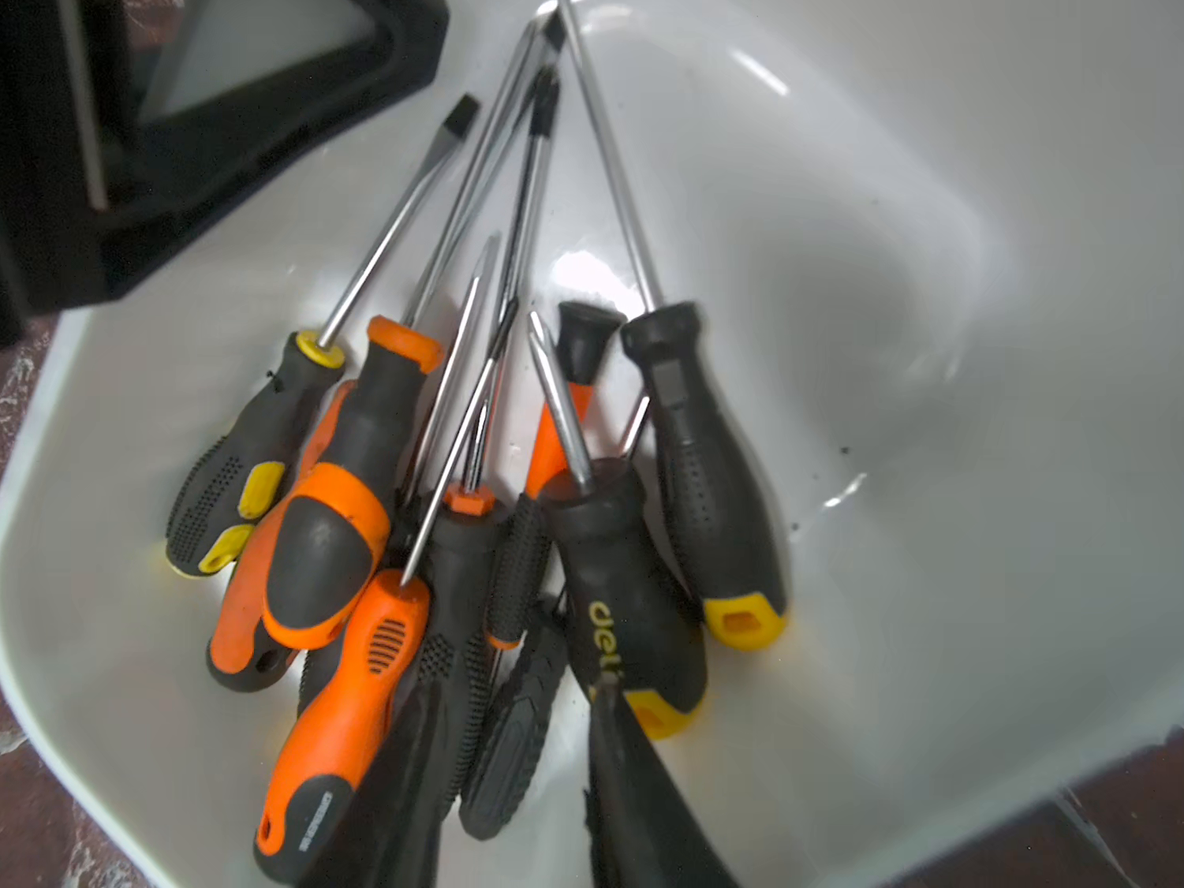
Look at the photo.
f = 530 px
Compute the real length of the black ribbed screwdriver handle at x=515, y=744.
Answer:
~6.4 centimetres
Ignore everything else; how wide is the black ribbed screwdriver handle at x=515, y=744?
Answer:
~1.7 centimetres
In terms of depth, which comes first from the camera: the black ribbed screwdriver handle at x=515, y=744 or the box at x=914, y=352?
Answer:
the box
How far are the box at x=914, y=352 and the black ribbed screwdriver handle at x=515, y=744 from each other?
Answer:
~13.9 centimetres
